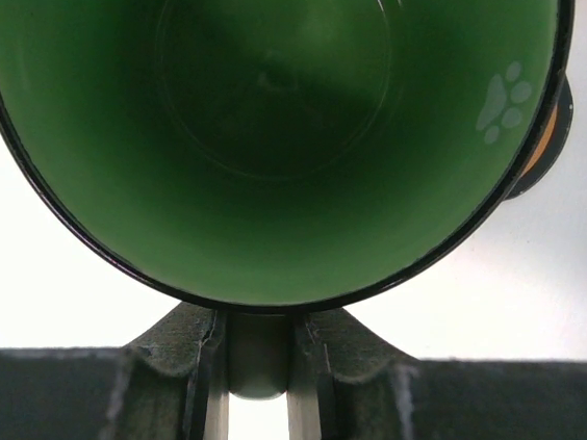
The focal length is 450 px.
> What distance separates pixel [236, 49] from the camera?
Looks like 12.9 centimeters.
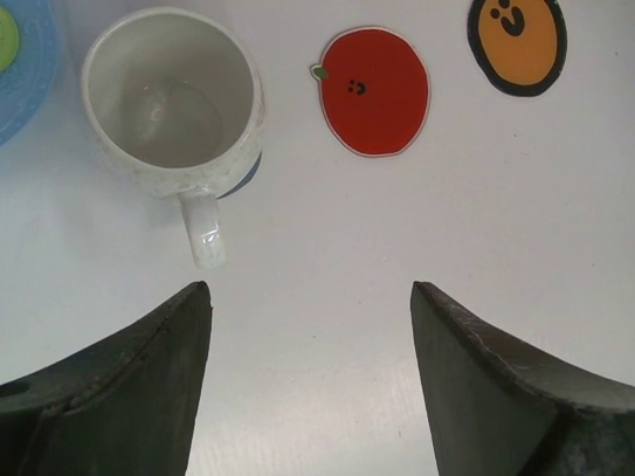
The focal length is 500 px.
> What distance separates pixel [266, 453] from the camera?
Looks like 32.4 centimeters.
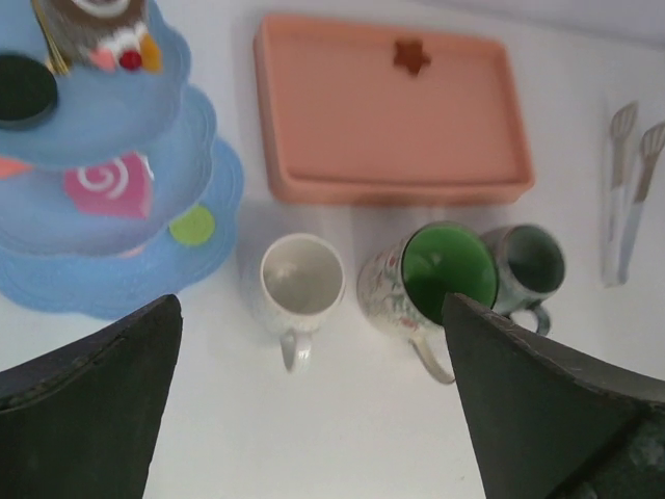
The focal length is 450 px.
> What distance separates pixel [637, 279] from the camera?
Looks like 63.1 centimeters.
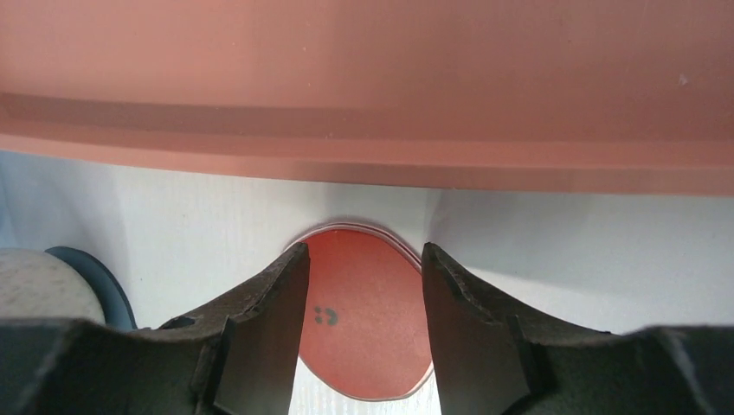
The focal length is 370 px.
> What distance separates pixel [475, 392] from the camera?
Looks like 7.8 centimeters.
